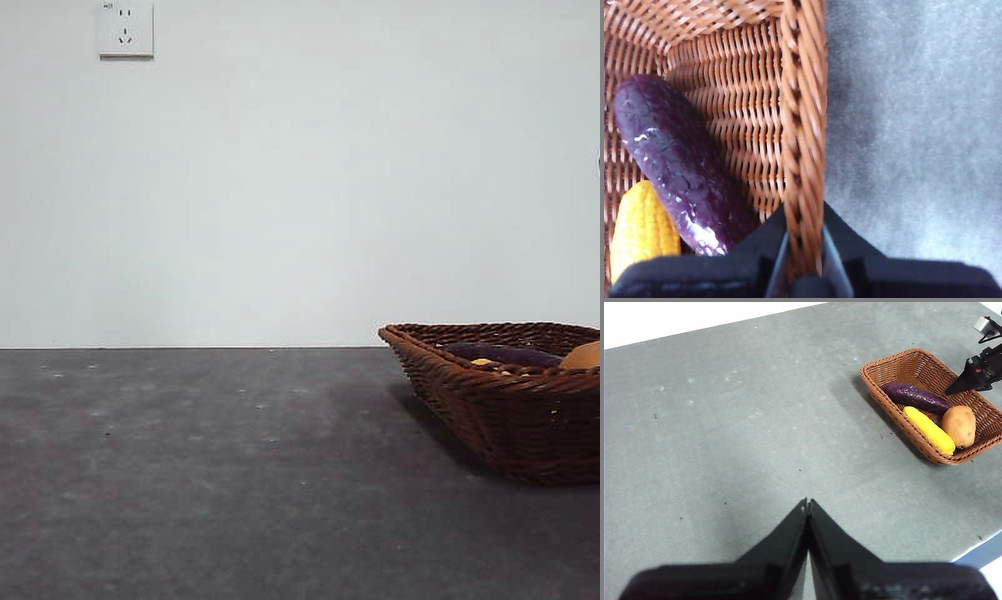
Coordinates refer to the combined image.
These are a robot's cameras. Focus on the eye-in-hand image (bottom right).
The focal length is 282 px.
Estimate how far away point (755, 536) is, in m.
0.450
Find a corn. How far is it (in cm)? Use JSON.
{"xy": [928, 429], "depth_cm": 53.2}
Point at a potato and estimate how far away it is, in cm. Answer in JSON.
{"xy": [959, 424], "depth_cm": 53.0}
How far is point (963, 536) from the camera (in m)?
0.474
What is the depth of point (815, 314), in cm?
83.1
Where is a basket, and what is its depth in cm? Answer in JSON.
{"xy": [878, 395], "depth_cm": 56.8}
